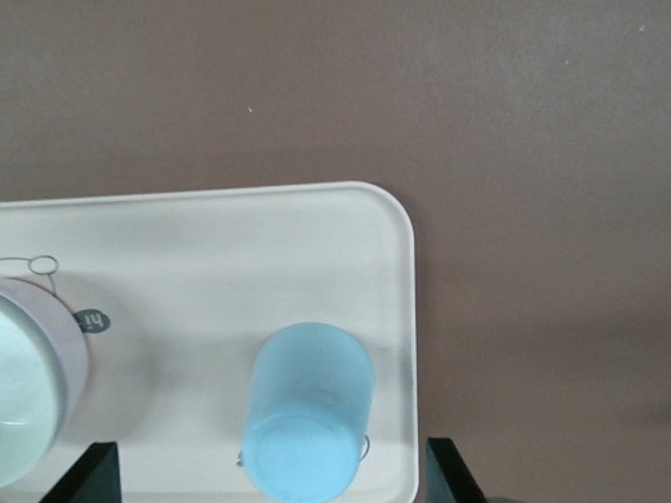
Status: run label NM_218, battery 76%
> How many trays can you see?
One tray
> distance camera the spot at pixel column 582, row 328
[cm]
Around 30.9 cm
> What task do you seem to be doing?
I seem to be reaching for the blue cylindrical object, perhaps to pick it up.
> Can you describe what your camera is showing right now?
A white tray with rounded corners lies on a brown surface, holding a light blue cylindrical object and a pale cup-like object, with dark gripper fingers at the bottom edge.
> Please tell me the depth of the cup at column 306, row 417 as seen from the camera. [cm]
Around 22.6 cm
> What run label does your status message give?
NM_218
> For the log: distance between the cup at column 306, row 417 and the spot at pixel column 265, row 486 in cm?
Around 4.1 cm
